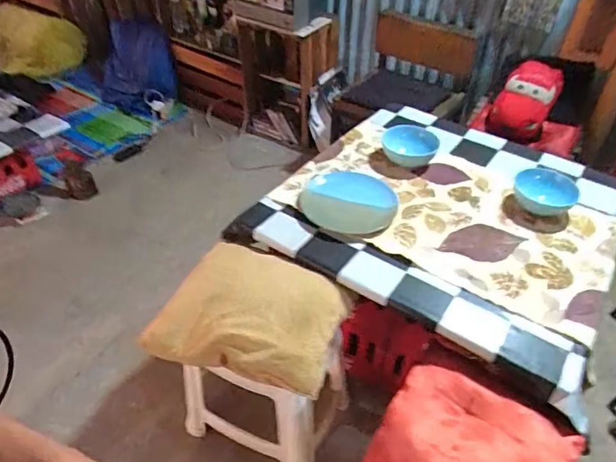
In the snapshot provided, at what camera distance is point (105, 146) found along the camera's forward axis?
218.3 cm

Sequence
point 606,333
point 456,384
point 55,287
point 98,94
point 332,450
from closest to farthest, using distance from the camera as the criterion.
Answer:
point 456,384 → point 332,450 → point 606,333 → point 55,287 → point 98,94

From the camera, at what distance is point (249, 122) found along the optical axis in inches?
92.74

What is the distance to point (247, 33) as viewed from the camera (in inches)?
79.93

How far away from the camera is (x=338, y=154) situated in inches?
55.81

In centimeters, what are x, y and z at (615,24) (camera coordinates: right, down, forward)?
(112.3, -75.4, 166.5)

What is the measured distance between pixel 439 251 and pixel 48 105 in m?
2.158

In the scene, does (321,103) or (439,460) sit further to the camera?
(321,103)

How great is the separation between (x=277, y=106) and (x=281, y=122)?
0.249 ft

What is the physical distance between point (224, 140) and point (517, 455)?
1938 millimetres

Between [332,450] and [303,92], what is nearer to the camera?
[332,450]

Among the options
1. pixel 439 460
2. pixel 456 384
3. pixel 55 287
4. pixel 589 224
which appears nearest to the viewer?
pixel 439 460

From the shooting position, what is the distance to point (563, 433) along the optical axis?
83.2cm

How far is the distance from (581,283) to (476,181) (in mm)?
425

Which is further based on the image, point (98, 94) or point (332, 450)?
point (98, 94)

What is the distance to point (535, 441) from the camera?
0.824 metres

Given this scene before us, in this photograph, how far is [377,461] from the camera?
2.746 ft

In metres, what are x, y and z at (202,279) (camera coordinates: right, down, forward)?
(-0.245, 0.114, 1.090)

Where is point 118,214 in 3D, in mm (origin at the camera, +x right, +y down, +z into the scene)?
(-759, -63, 1915)

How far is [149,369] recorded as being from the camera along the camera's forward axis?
4.860 ft

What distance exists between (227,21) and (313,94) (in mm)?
465

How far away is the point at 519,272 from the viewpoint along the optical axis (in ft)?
3.411

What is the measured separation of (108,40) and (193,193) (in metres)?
1.061
